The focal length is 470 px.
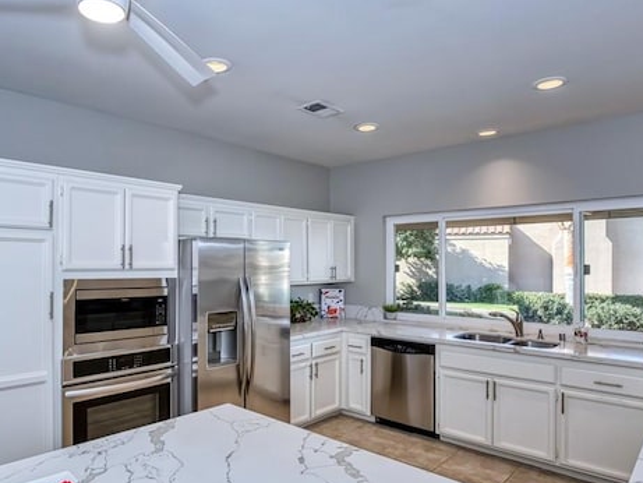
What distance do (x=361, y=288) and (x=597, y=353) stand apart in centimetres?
237

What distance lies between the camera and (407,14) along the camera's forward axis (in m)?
2.18

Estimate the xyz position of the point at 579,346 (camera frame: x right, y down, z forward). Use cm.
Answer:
(190, 78, 365)

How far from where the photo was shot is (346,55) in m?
2.57

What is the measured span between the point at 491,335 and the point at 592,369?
0.99m

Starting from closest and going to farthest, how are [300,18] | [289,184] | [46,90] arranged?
[300,18], [46,90], [289,184]

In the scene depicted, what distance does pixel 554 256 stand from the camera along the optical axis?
421 cm

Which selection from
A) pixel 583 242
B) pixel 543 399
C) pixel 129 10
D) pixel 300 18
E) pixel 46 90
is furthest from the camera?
pixel 583 242

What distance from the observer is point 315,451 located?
4.94ft

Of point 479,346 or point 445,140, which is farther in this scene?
point 445,140

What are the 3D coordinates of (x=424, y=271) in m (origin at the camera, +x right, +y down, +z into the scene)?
(1.05, 0.31, 4.95)

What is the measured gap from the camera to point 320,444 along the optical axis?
1565mm

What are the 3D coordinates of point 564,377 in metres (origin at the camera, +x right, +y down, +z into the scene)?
(1.65, 0.94, 3.37)

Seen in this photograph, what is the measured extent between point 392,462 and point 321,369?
2814 millimetres

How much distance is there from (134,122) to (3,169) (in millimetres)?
1450

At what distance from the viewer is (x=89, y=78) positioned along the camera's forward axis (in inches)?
109

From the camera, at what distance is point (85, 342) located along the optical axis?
256 cm

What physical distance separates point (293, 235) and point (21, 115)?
2.43m

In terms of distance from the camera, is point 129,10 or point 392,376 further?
point 392,376

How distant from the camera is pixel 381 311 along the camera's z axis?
508cm

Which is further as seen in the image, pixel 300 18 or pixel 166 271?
pixel 166 271

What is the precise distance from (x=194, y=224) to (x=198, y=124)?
84cm

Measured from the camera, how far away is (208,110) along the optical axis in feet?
11.3
